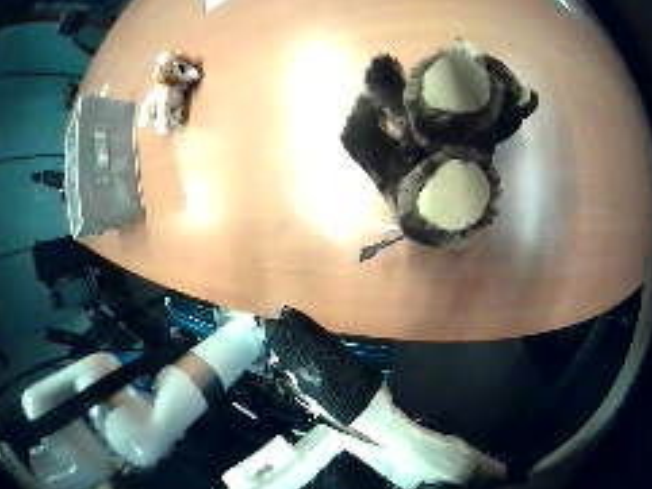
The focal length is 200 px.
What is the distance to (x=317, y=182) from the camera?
0.25m

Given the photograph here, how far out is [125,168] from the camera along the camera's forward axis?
31.6cm

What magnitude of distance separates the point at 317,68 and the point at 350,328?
0.36 metres

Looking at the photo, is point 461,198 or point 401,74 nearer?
point 461,198

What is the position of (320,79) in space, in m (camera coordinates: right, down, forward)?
(0.001, -0.209, 0.210)

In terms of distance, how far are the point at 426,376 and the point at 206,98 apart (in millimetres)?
1710

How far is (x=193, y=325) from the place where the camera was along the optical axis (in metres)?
0.47

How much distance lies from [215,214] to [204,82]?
0.815 ft

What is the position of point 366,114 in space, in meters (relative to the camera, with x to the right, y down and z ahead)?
(0.042, -0.121, 0.170)

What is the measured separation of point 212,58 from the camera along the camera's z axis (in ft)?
0.76

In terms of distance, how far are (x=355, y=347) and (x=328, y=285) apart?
5.96 inches

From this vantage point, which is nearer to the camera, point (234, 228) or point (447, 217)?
point (447, 217)

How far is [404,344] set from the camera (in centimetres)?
116.4

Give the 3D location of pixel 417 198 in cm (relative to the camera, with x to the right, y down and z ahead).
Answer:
(5.2, -2.5, 10.9)

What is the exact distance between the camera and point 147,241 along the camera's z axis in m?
0.39

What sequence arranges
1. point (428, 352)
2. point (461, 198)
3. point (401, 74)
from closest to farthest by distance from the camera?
point (461, 198)
point (401, 74)
point (428, 352)

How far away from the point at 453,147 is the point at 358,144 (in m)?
0.11

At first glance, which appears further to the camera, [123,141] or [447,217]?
[123,141]

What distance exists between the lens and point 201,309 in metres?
0.46

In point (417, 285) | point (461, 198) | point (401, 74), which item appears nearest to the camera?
point (461, 198)

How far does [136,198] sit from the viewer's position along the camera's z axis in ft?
1.15

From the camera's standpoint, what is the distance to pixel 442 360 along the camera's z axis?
3.658 feet

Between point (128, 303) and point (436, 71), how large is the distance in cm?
386.5
